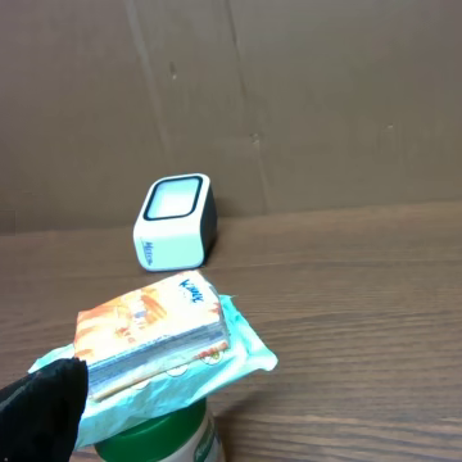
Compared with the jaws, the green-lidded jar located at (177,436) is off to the left.
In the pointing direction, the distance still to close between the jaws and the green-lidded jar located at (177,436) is 0.083 metres.
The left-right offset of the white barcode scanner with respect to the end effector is 0.139 metres left.
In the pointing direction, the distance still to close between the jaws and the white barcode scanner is 0.389 metres.
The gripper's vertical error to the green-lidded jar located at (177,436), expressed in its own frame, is 0.121 metres down.
